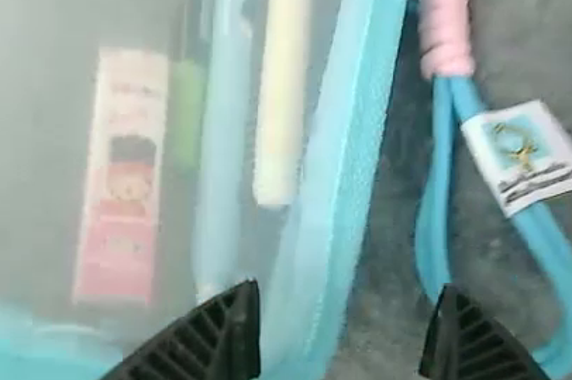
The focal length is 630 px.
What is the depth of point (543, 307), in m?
0.19
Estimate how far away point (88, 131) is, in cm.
18.0
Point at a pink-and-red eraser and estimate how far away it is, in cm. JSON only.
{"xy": [121, 169], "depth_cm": 17.8}
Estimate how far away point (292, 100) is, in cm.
17.5
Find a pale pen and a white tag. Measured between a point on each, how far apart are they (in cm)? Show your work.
Pale pen: pixel (283, 35), depth ≈ 17.8 cm
White tag: pixel (526, 158), depth ≈ 18.6 cm
Gap in the image plane ≈ 7.8 cm
Depth gap = 18.6 − 17.8 = 0.8 cm
Straight-line distance = √(gap in the image plane² + depth gap²) = √(7.8² + 0.8²) = 7.8 cm
